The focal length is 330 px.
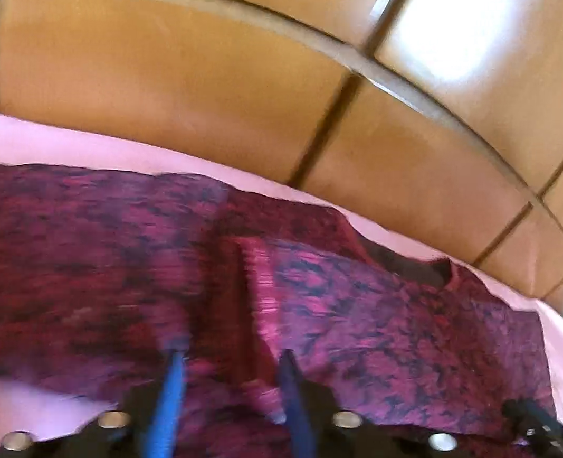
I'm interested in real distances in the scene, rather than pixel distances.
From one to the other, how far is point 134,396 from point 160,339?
0.06 meters

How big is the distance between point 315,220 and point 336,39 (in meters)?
0.19

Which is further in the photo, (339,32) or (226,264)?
(339,32)

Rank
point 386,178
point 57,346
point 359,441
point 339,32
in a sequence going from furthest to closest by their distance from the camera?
point 386,178, point 339,32, point 57,346, point 359,441

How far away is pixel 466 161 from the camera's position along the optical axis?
38.0 centimetres

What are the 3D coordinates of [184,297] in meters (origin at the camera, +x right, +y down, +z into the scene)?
(-0.050, 0.035, 0.158)

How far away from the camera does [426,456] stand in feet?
0.20

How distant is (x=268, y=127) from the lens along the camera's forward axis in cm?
33.1

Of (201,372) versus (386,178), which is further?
(386,178)

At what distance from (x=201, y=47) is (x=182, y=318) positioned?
250 millimetres

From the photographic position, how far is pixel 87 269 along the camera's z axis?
0.465 feet

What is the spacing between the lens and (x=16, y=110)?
256 millimetres

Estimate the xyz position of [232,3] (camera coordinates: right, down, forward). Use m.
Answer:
(-0.034, -0.212, 0.247)

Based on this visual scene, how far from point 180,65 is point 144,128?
79mm

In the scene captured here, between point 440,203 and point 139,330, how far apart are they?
41.4cm

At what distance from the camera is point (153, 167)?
24.4 cm

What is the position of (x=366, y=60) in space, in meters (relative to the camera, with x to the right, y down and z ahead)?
(0.094, -0.177, 0.299)

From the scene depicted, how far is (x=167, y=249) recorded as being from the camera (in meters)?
0.18

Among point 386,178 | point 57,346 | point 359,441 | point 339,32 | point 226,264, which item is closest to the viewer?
point 359,441

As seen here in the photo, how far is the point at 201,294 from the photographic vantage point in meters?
0.16

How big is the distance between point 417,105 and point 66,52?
0.38m

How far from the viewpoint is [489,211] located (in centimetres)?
43.4

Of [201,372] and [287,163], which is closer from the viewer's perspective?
[201,372]
